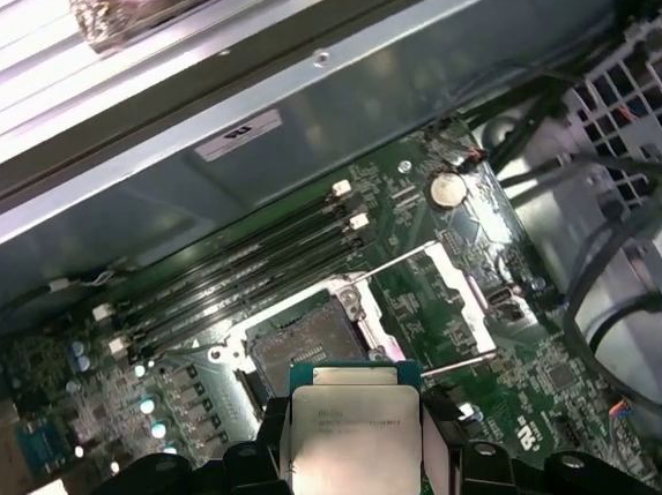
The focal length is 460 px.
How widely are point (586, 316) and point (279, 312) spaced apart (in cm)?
18.2

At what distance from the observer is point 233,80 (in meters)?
0.118

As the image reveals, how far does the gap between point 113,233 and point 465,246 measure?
0.600 feet

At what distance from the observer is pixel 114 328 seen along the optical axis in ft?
0.812

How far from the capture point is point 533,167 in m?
0.282

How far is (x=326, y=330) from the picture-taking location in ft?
0.842

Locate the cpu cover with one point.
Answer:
(467, 305)

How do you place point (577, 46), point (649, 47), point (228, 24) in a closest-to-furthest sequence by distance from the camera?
point (649, 47) → point (577, 46) → point (228, 24)

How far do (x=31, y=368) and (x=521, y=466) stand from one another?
10.54 inches

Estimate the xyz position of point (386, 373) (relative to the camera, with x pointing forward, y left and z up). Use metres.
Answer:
(0.161, -0.019, -0.044)

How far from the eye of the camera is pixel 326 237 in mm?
261

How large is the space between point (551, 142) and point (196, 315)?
23.9cm

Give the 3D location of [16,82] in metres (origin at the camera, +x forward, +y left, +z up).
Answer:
(0.294, 0.206, 0.108)

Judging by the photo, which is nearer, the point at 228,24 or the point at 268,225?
the point at 268,225

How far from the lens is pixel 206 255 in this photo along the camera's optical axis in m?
0.262

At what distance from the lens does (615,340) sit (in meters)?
0.271

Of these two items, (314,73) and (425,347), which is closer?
(314,73)

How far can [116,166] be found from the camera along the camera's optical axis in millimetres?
117
